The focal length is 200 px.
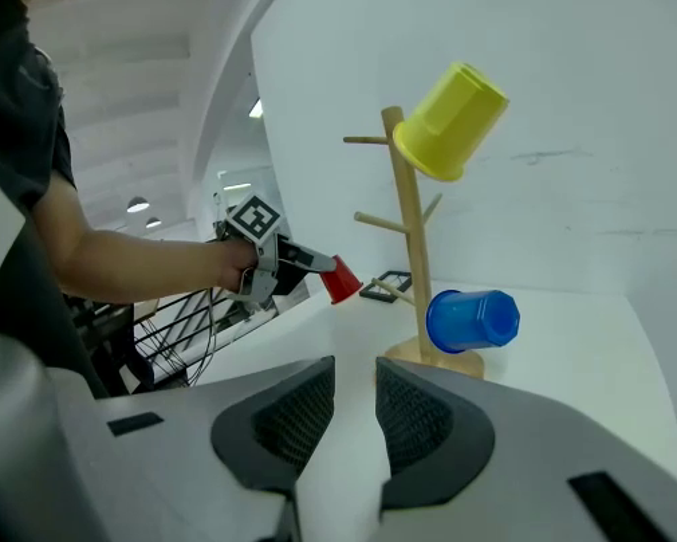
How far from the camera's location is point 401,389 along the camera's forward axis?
0.270ft

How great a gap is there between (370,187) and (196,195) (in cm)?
488.8

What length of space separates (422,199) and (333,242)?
41.8 cm

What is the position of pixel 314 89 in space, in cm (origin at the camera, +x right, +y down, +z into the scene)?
(-10.0, -64.6, 57.3)

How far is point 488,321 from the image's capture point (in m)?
0.138

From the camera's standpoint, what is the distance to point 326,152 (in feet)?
2.147

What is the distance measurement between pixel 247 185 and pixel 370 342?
4.912m

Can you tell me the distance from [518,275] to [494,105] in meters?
0.431

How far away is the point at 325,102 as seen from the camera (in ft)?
1.862

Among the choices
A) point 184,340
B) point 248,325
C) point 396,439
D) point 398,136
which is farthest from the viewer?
point 184,340

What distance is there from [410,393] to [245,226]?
28.4 centimetres

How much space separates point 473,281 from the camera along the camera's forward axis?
44.9cm

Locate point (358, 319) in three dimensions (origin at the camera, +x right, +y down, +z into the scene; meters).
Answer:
(0.046, 0.114, 0.464)

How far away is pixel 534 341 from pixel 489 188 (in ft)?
1.038

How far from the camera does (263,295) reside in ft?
0.999

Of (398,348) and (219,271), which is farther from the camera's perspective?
(398,348)

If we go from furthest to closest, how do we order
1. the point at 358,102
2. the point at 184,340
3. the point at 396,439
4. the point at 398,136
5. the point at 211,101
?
the point at 184,340
the point at 211,101
the point at 358,102
the point at 398,136
the point at 396,439

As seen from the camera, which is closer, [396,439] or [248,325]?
[396,439]

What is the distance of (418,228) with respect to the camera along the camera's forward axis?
19.5 cm

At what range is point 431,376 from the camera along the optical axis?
80mm

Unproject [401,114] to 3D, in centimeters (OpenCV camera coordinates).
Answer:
(5.9, -15.3, 16.1)

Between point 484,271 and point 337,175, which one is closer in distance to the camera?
point 484,271

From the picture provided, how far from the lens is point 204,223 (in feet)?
14.192
